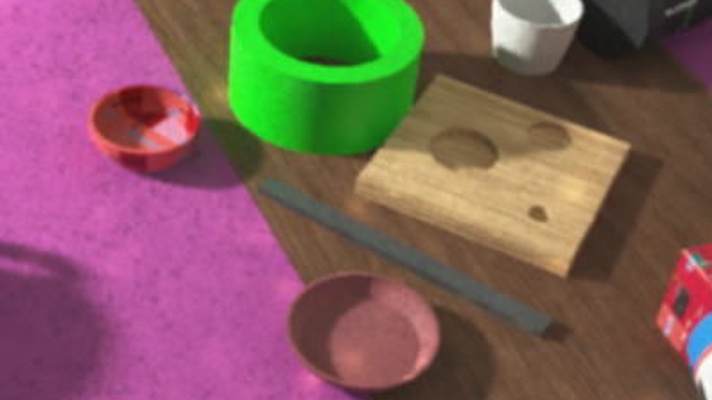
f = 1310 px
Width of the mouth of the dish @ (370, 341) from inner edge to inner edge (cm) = 6.6
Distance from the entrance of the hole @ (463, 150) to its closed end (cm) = 0.6
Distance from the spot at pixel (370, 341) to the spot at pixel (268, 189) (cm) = 10.9
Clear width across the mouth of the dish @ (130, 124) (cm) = 5.2
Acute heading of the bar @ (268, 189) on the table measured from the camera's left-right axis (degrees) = 32
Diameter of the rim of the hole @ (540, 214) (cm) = 1.3
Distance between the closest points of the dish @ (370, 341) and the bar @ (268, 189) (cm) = 2.2
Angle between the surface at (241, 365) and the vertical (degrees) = 90
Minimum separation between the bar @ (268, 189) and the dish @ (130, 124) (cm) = 4.1
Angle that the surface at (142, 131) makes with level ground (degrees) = 0
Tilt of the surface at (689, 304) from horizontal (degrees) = 90
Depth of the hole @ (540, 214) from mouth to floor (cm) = 0.5
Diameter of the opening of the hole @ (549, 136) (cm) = 2.5
